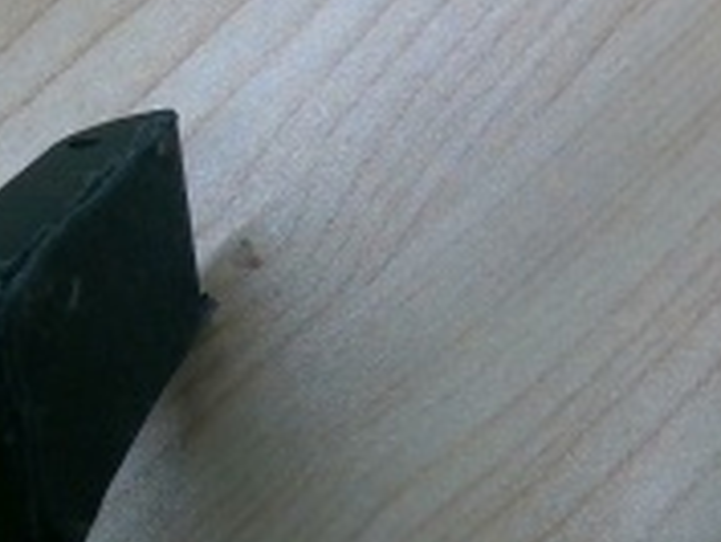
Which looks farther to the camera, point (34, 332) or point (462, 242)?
point (462, 242)

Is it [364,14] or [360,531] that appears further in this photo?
[364,14]

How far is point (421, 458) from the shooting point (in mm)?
93

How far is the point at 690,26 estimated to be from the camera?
10.7cm

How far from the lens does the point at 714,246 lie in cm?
9.7

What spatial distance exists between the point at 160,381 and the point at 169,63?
4.6cm

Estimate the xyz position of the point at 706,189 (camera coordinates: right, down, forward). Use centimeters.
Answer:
(4.1, -1.0, 10.0)

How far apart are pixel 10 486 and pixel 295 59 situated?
0.208ft

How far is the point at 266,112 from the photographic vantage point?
11.0 centimetres

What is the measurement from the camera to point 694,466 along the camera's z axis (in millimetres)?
90

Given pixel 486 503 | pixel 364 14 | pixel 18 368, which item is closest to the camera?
pixel 18 368

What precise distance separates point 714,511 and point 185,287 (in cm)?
5.9

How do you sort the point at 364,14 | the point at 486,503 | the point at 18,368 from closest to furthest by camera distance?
the point at 18,368
the point at 486,503
the point at 364,14

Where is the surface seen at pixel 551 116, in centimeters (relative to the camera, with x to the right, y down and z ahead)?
(2.4, -1.9, 10.5)

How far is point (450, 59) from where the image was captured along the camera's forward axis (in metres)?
0.109

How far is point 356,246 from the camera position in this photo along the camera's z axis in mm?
102

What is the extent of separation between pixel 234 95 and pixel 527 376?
0.163 ft

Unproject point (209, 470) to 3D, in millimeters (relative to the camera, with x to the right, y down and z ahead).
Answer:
(-15, 20, 96)

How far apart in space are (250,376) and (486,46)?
0.050 meters

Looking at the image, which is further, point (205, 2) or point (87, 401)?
point (205, 2)

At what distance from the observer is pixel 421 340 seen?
0.098m

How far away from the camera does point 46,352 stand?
0.223 ft
